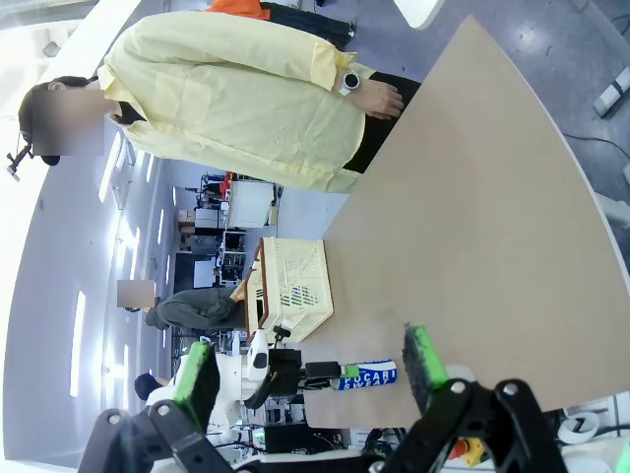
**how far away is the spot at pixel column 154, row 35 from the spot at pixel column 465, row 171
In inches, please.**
26.0

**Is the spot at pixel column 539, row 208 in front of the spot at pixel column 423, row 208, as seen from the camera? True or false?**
True

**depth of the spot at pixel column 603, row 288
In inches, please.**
11.1

